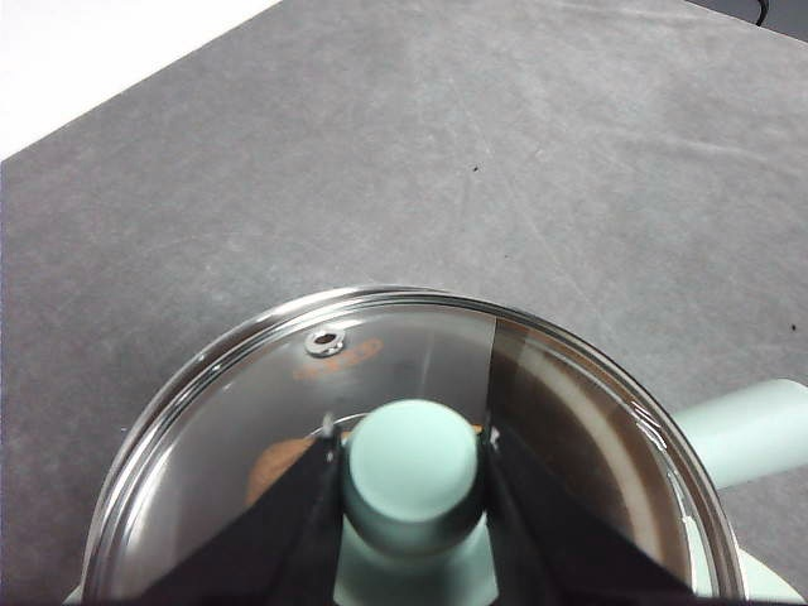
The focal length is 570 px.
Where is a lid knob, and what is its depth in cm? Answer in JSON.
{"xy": [410, 493], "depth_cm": 10.5}
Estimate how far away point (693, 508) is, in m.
0.148
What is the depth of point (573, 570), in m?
0.072
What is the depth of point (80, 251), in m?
0.378
